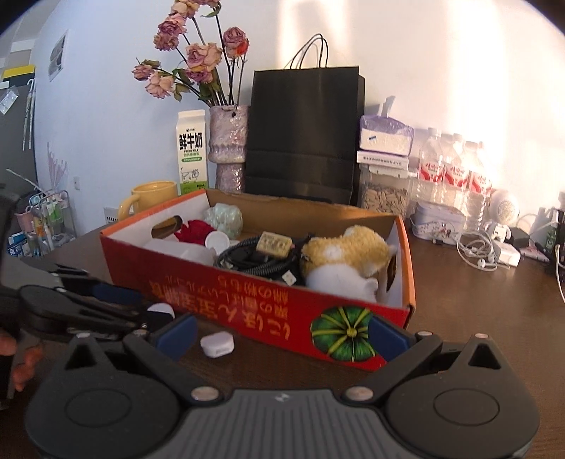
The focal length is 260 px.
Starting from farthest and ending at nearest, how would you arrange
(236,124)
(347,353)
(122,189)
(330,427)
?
(122,189)
(236,124)
(347,353)
(330,427)

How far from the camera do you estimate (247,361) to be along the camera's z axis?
205 mm

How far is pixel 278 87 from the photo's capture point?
1.634 ft

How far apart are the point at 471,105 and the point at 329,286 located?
0.570 m

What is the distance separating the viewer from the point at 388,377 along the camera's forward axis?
62 millimetres

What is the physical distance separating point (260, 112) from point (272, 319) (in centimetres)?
50.2

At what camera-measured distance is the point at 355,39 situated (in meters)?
0.457

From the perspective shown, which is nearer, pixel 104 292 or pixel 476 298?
pixel 104 292

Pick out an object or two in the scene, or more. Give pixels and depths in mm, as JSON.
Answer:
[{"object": "red cardboard box", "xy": [247, 293], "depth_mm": 198}, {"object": "black paper bag", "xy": [303, 130], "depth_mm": 515}, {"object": "small white case", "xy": [217, 345], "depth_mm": 201}, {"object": "milk carton", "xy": [190, 151], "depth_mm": 581}, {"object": "plush toy", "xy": [346, 254], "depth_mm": 261}]

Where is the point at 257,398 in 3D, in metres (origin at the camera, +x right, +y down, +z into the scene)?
(-0.006, 0.033, 0.054)

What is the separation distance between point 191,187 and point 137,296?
0.453m

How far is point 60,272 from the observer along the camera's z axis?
0.172 meters

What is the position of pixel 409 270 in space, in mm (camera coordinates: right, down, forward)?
(107, 13, 204)

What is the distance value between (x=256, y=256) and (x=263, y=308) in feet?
0.313

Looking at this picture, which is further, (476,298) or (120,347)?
(476,298)

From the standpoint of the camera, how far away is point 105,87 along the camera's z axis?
831mm

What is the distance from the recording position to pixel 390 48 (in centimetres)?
43.5

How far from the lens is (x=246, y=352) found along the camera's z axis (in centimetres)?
21.2
